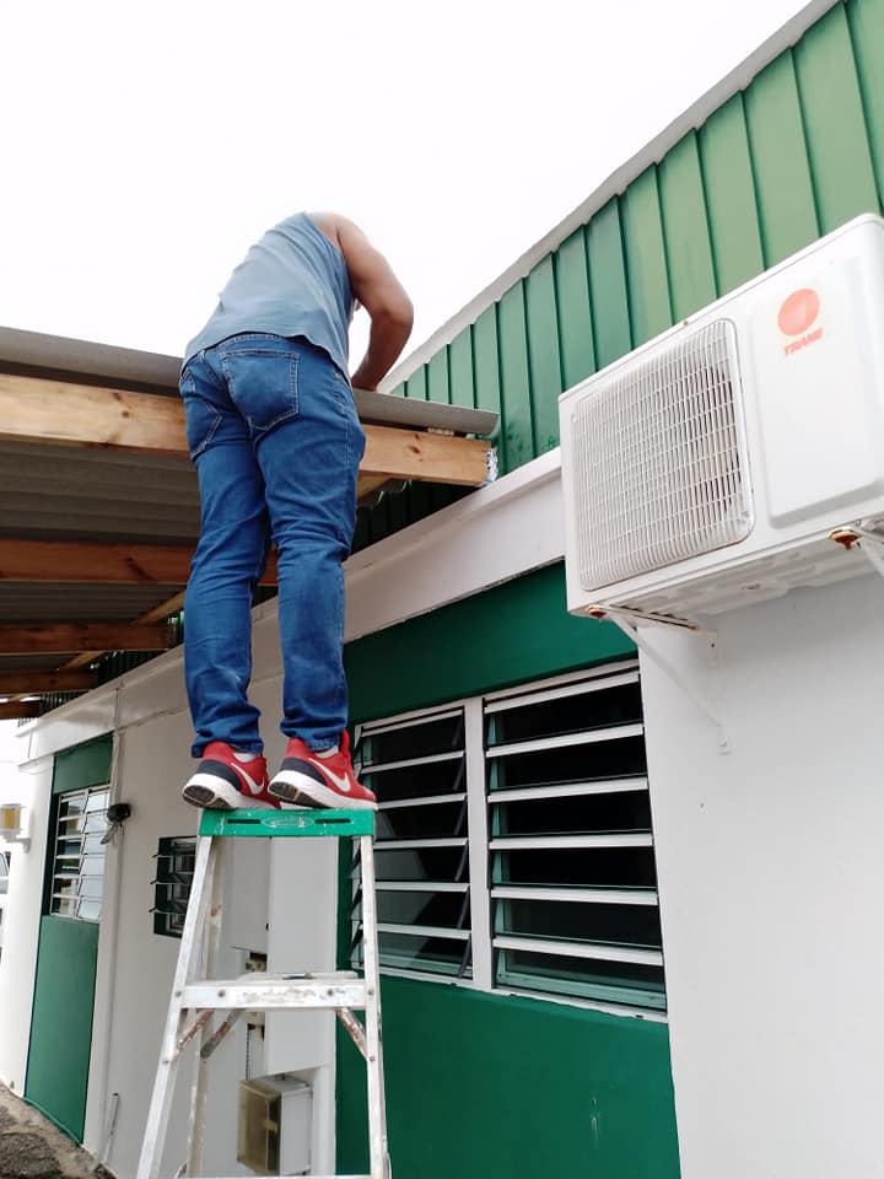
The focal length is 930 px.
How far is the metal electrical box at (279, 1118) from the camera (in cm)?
332.6
